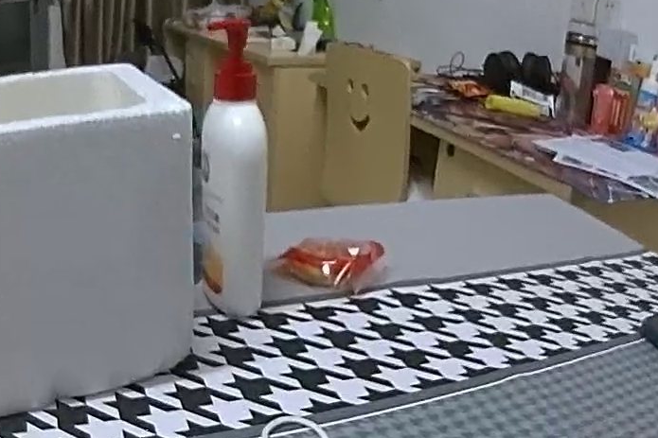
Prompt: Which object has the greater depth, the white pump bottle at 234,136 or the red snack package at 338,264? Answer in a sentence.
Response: Between the red snack package at 338,264 and the white pump bottle at 234,136, the one that lies farther from the camera is the red snack package.

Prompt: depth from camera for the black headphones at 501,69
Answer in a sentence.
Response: Along the camera's viewing axis, the black headphones at 501,69 are 131.4 cm out.

